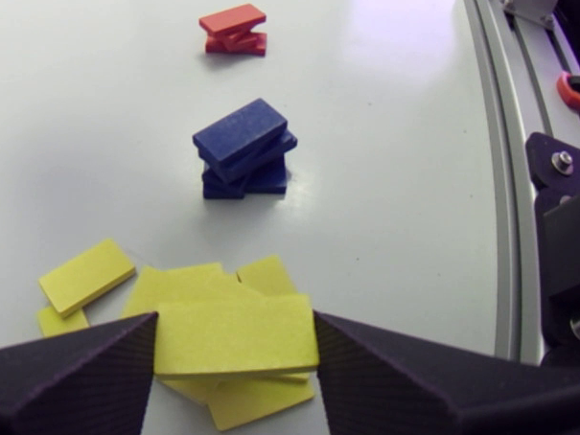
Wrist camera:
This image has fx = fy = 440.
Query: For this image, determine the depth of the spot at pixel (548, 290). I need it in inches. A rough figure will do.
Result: 6
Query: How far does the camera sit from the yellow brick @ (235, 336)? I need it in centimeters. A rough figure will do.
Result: 13
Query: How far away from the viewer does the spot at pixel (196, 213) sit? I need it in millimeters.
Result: 214
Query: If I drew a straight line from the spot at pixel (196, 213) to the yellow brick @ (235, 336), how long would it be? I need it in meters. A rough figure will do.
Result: 0.10
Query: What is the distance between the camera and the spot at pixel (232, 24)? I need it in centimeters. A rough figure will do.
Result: 27
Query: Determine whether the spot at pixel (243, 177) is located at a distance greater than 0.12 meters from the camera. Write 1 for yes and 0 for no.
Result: 1
